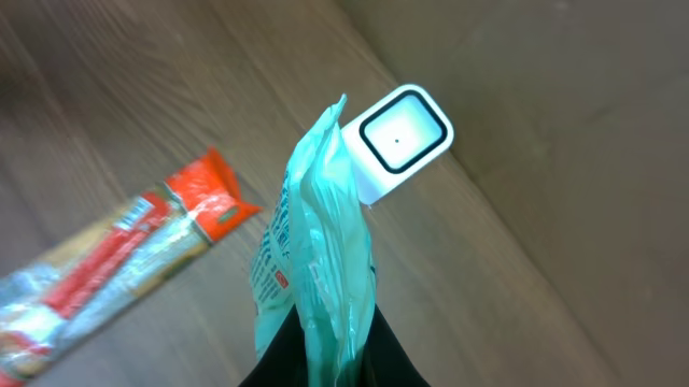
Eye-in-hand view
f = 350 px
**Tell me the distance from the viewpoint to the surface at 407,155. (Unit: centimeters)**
38 centimeters

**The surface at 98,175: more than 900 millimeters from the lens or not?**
no

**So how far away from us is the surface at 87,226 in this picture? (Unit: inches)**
14 inches

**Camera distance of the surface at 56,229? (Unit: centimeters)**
34 centimeters

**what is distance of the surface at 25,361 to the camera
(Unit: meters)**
0.28 meters

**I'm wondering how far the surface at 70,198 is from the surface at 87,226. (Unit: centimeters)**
3 centimeters

